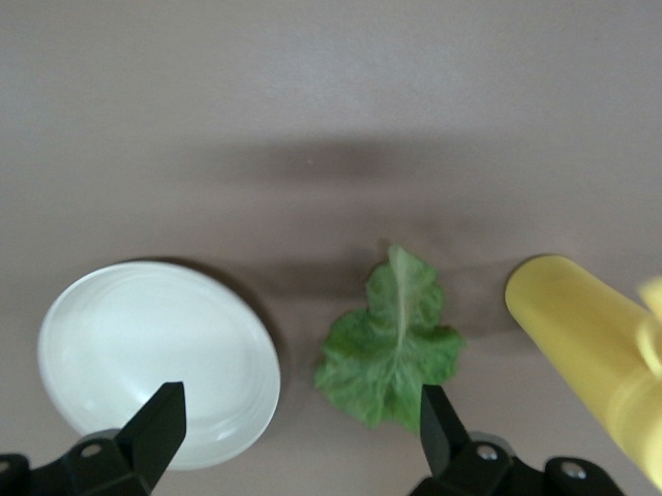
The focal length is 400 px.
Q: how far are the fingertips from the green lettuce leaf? Close to 170 millimeters.
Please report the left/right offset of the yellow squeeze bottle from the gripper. 158 millimeters right, roughly.
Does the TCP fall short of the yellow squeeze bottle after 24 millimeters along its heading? yep
